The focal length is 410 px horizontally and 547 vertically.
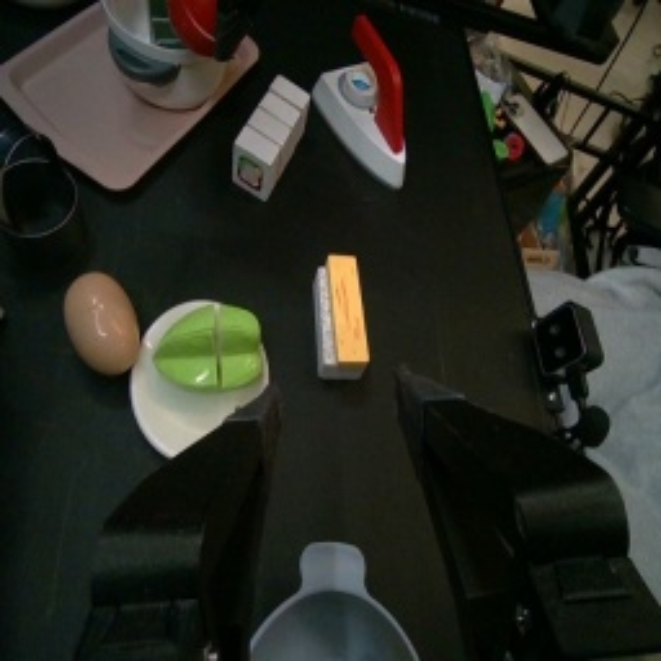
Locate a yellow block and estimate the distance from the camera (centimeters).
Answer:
[344,313], 33.0 centimeters

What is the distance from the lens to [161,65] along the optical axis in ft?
1.159

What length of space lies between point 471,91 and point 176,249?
0.428 meters

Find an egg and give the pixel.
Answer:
(99, 321)

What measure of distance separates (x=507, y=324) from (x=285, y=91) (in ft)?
0.931

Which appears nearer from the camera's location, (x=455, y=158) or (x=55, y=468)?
(x=55, y=468)

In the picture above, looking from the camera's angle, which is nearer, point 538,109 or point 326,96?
point 326,96

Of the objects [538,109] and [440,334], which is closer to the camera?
[440,334]

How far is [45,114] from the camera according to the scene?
0.364 m

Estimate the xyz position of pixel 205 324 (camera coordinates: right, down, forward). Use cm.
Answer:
(-9.0, -0.5, 28.7)

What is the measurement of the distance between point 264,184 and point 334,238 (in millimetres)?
77

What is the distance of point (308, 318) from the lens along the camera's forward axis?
1.177ft

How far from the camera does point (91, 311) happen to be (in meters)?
0.272

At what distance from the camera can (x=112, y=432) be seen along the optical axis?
0.289 meters

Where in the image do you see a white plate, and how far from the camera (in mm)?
(161, 414), 293 mm

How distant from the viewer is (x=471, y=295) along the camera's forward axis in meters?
0.416

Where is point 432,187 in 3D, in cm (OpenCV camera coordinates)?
(11.5, -12.5, 46.0)

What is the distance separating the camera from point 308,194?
0.410 m

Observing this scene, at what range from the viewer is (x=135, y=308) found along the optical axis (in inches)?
12.71

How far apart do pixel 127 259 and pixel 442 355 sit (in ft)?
0.936
